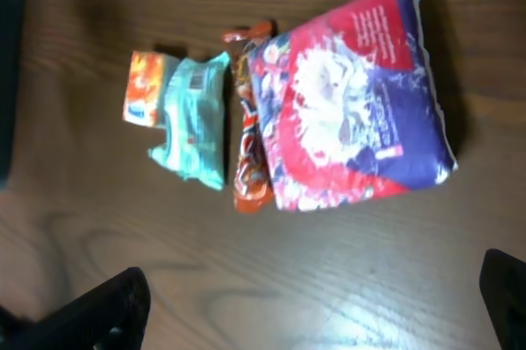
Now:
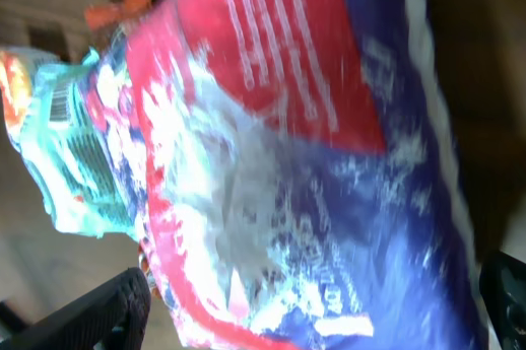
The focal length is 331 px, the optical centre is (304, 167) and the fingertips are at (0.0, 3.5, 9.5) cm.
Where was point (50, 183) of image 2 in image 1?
[174, 128]
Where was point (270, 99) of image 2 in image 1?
[369, 51]
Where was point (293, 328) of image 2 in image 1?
[363, 158]
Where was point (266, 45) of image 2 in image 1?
[369, 32]
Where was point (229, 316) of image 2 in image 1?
[331, 156]
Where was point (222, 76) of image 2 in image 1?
[349, 43]
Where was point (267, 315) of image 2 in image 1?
[351, 151]
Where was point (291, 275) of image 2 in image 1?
[368, 127]
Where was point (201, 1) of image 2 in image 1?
[340, 16]
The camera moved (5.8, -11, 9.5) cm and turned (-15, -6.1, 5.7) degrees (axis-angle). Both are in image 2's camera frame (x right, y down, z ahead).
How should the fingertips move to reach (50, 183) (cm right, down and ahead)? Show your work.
Match in image 1: (174, 128)
Lens distortion: small
With the camera's turn undone = (174, 128) rotated by (15, 6.1, -5.7) degrees = (199, 51)
Shift in x = 199 - 50 = 149 px
Pixels from centre = 199 - 304 = -105 px
Depth = (focal length * move right - pixels from centre * move ahead) / shift = (331 * 5.8 - (-105) * 9.5) / 149 = (1919.8 - (-997.5)) / 149 = 2917.3 / 149 = 19.6 cm
Right of the camera ≈ -15.3 cm
Down from the camera ≈ 1.0 cm
From the fingertips = (right, down, depth) - fingertips = (-15.3, 1.0, 19.6) - (0.0, 3.5, 9.5) = (-15.3, -2.5, 10.1) cm
Between the fingers? no
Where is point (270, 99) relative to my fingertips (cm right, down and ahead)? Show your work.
Match in image 1: (369, 51)
Lens distortion: small
With the camera's turn undone = (369, 51) rotated by (15, 6.1, -5.7) degrees = (400, -73)
Shift in y = -73 - 99 = -172 px
Pixels from centre = -73 - 167 = -240 px
Depth = (focal length * move down - pixels from centre * move ahead) / shift = (331 * (-11) - (-240) * 9.5) / (-172) = (-3641 - (-2280)) / (-172) = -1361 / (-172) = 7.9 cm
Right of the camera = (x - centre x) * depth / focal length = (270 - 304) * 7.9 / 331 = -0.8 cm
Down from the camera = (y - centre y) * depth / focal length = (99 - 167) * 7.9 / 331 = -1.6 cm
From the fingertips = (right, down, depth) - fingertips = (-0.8, -1.6, 7.9) - (0.0, 3.5, 9.5) = (-0.8, -5.1, -1.6) cm
Between the fingers? no
